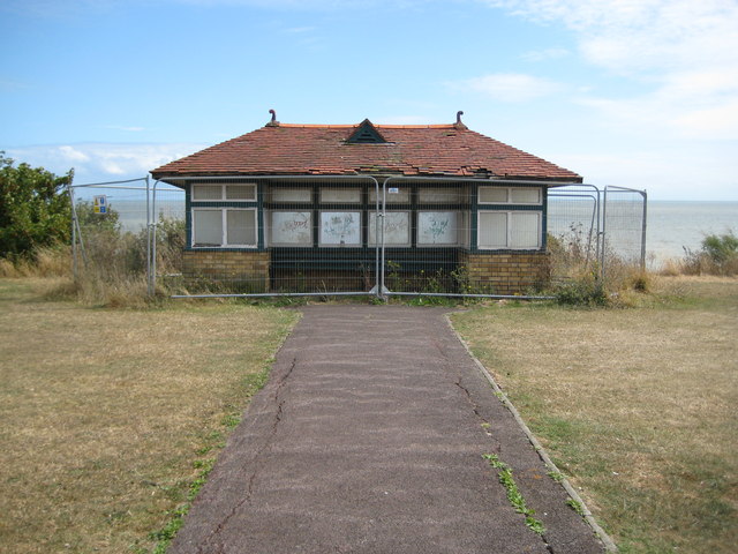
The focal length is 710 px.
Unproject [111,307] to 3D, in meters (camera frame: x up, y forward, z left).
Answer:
(-0.59, 13.66, 4.94)

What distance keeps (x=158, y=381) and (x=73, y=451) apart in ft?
7.47

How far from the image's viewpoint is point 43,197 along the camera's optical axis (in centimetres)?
2344

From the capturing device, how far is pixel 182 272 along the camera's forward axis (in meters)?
14.9

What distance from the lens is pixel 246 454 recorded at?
18.3 feet

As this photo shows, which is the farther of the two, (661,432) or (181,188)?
(181,188)

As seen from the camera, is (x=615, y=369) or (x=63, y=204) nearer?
(x=615, y=369)

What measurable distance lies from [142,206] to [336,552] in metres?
11.6

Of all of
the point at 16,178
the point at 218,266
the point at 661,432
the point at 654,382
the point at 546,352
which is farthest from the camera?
the point at 16,178

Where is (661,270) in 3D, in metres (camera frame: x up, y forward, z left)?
(0.20, 22.30, -9.15)

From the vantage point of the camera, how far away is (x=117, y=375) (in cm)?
820

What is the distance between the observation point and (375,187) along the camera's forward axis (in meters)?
16.2

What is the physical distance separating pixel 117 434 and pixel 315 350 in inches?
148

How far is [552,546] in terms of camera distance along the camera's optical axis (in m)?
4.15

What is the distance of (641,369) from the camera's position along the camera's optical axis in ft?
28.3

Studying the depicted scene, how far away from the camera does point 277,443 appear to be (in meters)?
5.79

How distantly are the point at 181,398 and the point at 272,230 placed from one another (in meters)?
9.06

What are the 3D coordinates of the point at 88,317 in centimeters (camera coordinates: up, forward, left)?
(-72, 1255, 495)

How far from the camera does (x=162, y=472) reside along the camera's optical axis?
5.24 metres

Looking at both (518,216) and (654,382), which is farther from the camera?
(518,216)

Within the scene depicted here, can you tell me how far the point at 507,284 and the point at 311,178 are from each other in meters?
4.72

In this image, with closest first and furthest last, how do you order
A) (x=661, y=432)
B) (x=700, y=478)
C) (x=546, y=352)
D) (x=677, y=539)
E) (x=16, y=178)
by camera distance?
(x=677, y=539), (x=700, y=478), (x=661, y=432), (x=546, y=352), (x=16, y=178)

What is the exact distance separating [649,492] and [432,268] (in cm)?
1136
